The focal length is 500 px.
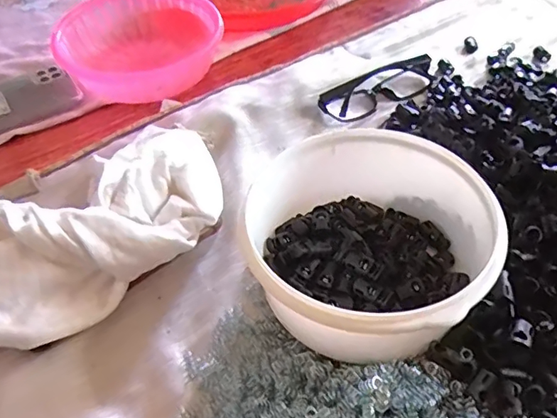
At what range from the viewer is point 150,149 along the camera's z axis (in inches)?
15.33

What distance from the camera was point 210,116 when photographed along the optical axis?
49.7 cm

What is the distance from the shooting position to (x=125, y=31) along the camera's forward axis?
623mm

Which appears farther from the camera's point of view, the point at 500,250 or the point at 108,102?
the point at 108,102

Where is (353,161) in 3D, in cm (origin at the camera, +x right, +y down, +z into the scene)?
(5.8, -3.7, 38.5)

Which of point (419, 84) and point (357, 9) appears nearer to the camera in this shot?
point (419, 84)

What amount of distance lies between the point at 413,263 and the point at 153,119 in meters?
0.30

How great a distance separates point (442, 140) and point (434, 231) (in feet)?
0.30

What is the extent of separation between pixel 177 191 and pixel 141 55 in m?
0.30

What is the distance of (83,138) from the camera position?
1.676ft

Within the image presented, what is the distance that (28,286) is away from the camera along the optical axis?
343mm

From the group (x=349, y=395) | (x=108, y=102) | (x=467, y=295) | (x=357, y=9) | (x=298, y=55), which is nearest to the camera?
(x=467, y=295)

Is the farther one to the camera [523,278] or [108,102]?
[108,102]

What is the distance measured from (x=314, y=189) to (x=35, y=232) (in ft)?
0.66

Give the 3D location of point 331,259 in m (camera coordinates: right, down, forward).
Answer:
(0.037, 0.036, 0.352)

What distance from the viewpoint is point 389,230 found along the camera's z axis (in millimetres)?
380

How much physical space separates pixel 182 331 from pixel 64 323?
78 mm

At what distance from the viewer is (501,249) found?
287mm

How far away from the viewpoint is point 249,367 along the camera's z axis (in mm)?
325

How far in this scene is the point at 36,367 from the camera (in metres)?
0.34

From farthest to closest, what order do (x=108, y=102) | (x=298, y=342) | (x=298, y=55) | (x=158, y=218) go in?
(x=298, y=55) > (x=108, y=102) > (x=158, y=218) > (x=298, y=342)

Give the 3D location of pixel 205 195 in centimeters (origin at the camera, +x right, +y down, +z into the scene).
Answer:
(-5.8, -1.1, 40.1)

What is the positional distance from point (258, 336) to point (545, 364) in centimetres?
17.7
